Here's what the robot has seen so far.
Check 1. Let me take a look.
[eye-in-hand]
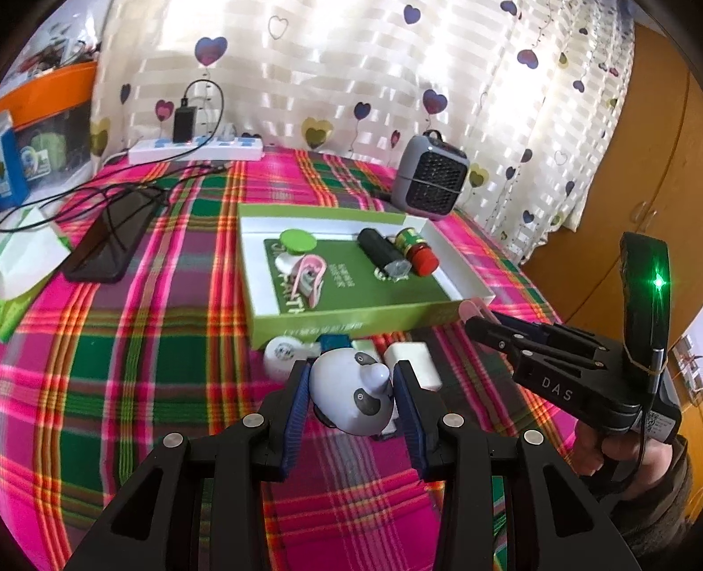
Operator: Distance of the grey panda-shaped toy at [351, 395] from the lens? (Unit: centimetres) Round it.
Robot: 10
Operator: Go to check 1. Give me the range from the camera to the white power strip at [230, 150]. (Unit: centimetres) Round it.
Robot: 40
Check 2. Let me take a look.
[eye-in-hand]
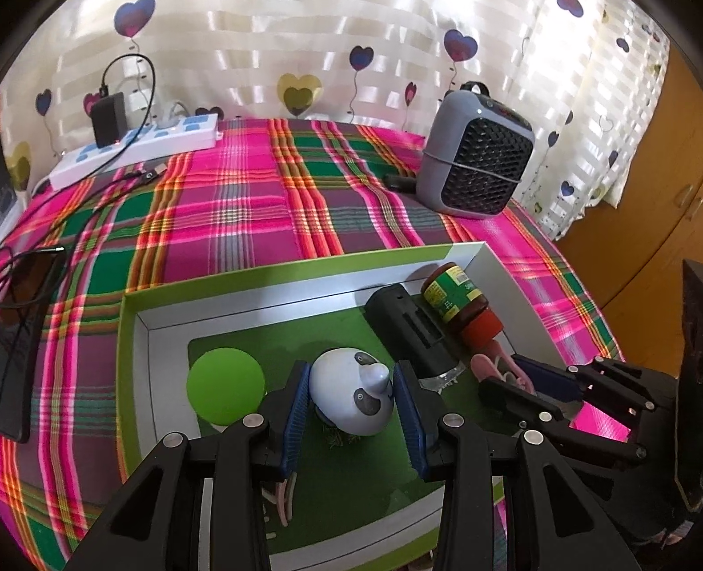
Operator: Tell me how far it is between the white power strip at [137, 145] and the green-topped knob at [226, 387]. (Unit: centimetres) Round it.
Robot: 31
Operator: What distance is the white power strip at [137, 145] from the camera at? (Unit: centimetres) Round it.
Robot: 22
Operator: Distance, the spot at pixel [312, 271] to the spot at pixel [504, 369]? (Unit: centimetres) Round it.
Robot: 13
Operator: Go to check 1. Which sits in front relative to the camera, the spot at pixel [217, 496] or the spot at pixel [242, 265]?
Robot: spot at pixel [217, 496]
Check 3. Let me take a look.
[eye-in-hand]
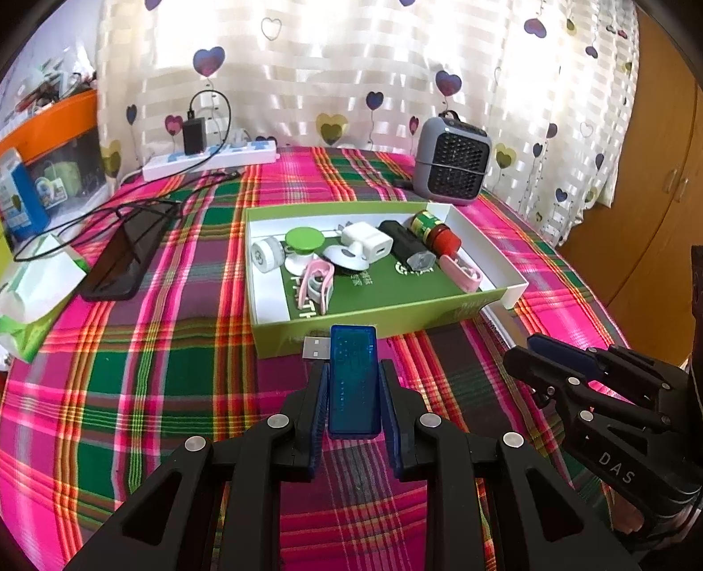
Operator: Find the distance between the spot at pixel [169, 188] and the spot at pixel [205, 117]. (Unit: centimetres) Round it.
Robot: 20
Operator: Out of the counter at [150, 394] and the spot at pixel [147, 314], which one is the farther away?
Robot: spot at pixel [147, 314]
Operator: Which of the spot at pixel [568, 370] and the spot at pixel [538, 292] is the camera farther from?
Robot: spot at pixel [538, 292]
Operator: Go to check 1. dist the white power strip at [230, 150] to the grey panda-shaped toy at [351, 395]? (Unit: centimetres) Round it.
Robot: 45
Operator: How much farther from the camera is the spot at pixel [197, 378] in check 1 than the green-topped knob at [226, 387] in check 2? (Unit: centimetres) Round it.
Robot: 5
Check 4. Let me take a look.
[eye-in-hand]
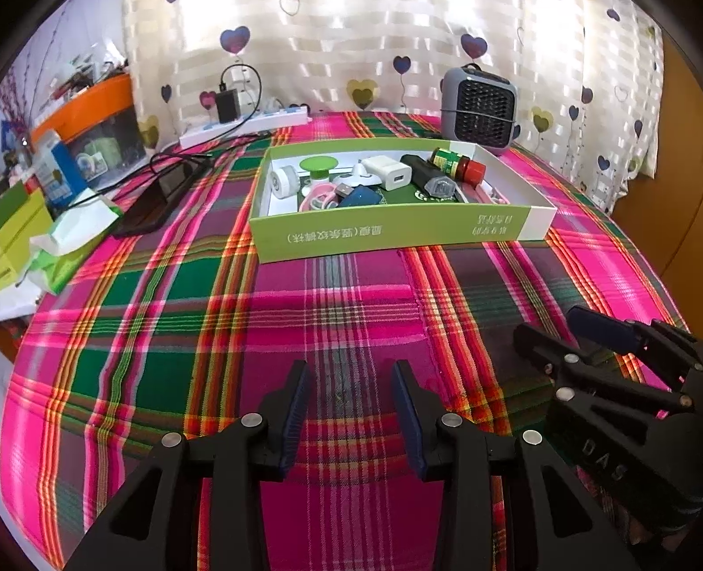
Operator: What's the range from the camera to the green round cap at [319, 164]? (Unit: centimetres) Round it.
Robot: 21
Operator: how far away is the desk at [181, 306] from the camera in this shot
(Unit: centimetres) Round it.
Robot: 15
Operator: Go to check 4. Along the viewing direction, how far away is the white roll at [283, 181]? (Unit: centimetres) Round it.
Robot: 21
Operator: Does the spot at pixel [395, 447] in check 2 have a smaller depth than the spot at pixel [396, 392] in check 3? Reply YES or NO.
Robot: NO
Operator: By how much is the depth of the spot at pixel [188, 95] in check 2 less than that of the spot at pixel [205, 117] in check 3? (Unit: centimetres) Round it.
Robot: 14
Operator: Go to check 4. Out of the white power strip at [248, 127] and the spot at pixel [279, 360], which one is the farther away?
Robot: white power strip at [248, 127]
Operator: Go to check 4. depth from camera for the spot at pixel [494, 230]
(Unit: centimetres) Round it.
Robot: 18
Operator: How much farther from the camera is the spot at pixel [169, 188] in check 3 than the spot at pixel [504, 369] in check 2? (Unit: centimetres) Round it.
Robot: 20
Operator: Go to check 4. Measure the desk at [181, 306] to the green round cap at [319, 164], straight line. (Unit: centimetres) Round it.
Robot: 15
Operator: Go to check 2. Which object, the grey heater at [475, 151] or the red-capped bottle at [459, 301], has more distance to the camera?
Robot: grey heater
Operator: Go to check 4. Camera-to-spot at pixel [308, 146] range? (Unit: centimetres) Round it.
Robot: 25
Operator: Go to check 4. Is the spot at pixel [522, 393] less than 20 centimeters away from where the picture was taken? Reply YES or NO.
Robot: YES
